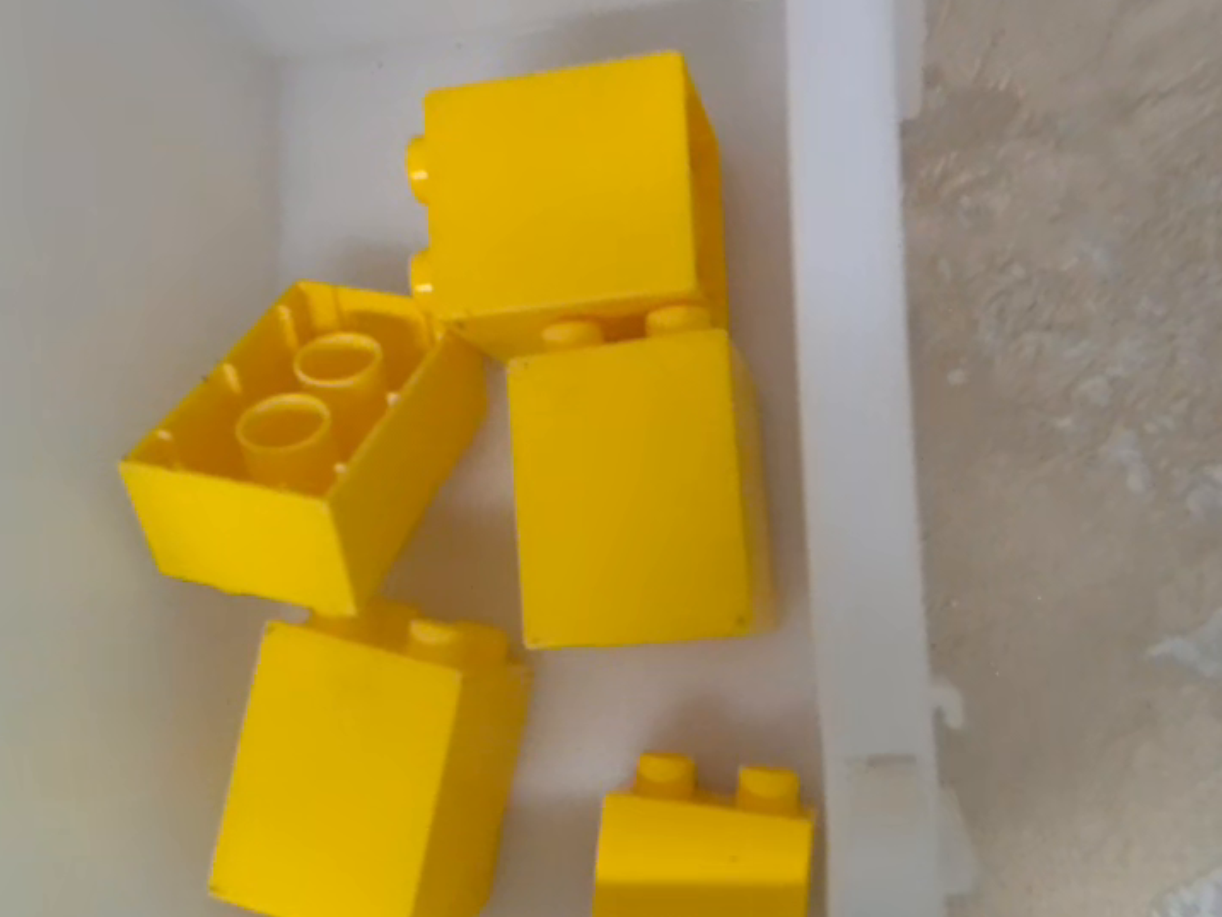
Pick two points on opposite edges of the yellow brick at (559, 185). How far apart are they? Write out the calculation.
Actual size ~ 3.3 cm
Edge pixels: (542, 74), (581, 317)
Apparent size = sqrt((581 - 542)**2 + (317 - 74)**2) = 246 px
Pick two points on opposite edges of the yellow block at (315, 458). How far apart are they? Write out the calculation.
Actual size ~ 3.8 cm
Edge pixels: (219, 365), (405, 544)
Apparent size = sqrt((405 - 219)**2 + (544 - 365)**2) = 258 px
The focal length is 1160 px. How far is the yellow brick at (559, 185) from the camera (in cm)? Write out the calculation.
Distance = focal length * actual size / apparent size = 1160 * 3.3 / 246 = 15.6 cm
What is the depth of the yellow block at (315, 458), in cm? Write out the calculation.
Distance = focal length * actual size / apparent size = 1160 * 3.8 / 258 = 17.1 cm
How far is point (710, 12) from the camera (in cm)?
18.9
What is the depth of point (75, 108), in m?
0.16
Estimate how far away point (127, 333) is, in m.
0.17
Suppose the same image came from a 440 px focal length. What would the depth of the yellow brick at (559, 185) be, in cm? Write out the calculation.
Distance = focal length * actual size / apparent size = 440 * 3.3 / 246 = 5.9 cm
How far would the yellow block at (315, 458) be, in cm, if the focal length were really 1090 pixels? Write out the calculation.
Distance = focal length * actual size / apparent size = 1090 * 3.8 / 258 = 16.1 cm
